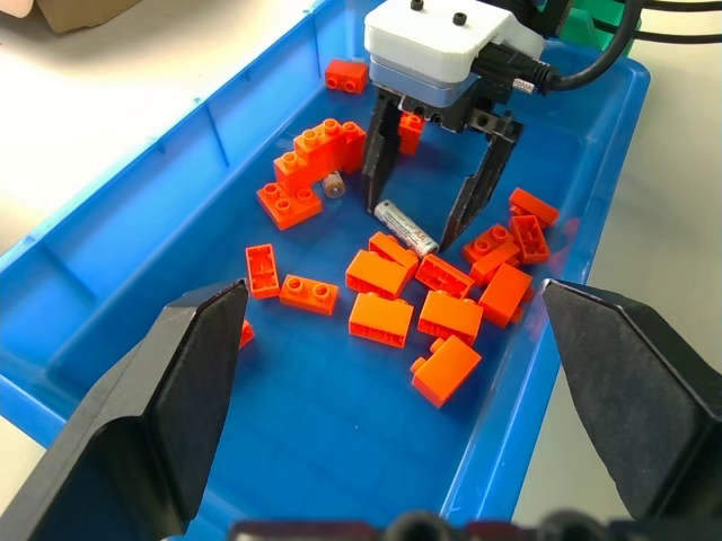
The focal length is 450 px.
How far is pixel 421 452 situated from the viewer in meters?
0.200

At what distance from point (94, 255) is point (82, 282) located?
15 millimetres

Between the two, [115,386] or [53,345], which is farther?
[53,345]

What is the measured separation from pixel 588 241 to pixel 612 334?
5.59 inches

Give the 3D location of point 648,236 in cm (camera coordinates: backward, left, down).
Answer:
(-27.3, -18.0, -2.2)

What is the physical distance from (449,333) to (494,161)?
0.293 ft

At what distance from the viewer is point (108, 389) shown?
0.062 metres

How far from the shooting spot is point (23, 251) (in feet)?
0.624

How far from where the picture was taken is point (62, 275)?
20.9 centimetres

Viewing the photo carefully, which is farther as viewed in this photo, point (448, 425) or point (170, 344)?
point (448, 425)

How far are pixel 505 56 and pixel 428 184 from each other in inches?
4.70

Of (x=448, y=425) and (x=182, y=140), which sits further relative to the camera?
(x=182, y=140)

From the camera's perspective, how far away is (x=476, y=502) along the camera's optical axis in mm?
149

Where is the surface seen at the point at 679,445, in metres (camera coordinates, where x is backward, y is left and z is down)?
(-0.060, -0.044, 0.024)

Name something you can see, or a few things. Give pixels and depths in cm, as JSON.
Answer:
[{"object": "battery", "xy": [407, 229], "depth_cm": 25.6}]

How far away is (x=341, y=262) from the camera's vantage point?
0.257 m

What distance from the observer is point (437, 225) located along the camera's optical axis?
271 mm

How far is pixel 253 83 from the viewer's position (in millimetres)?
277
